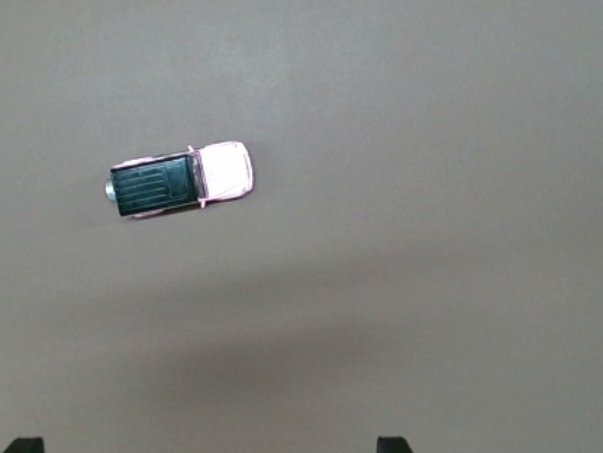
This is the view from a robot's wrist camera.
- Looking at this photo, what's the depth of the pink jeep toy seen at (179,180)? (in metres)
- The camera is 0.500 m from the pink jeep toy seen at (179,180).
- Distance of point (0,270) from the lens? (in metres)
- 0.521 m from the camera.
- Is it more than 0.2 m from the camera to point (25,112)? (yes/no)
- yes
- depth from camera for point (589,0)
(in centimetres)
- I'd say 54.1 cm.
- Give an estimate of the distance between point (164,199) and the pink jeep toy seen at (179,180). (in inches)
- It comes to 0.8 in.
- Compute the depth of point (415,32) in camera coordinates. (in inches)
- Approximately 20.9 in.
